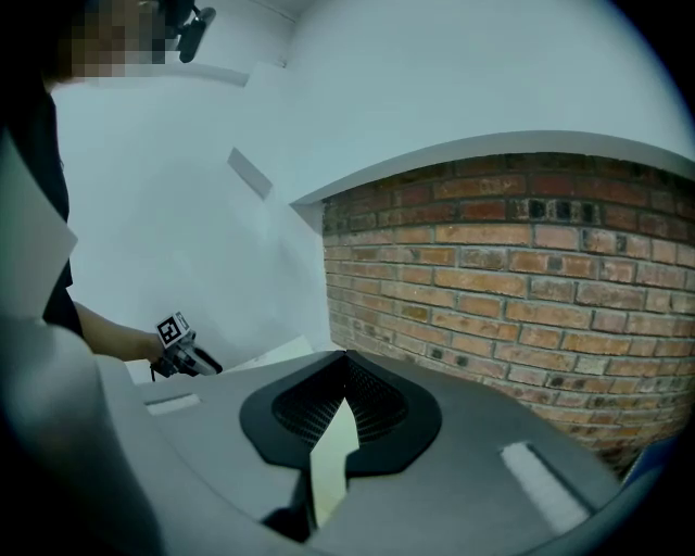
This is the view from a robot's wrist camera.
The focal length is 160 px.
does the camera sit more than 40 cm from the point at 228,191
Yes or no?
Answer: yes
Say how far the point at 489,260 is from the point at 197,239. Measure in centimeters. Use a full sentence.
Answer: The point at 489,260 and the point at 197,239 are 94.5 cm apart.
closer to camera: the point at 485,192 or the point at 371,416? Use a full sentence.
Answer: Of the point at 485,192 and the point at 371,416, the camera is closer to the point at 371,416.
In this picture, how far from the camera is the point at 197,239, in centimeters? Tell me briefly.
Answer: The depth of the point at 197,239 is 49.6 cm.
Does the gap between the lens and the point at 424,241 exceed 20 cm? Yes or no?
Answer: yes
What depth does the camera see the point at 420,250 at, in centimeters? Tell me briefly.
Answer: The point at 420,250 sits 43.8 cm from the camera.
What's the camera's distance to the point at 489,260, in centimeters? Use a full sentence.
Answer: The z-distance from the camera to the point at 489,260 is 31.7 cm.
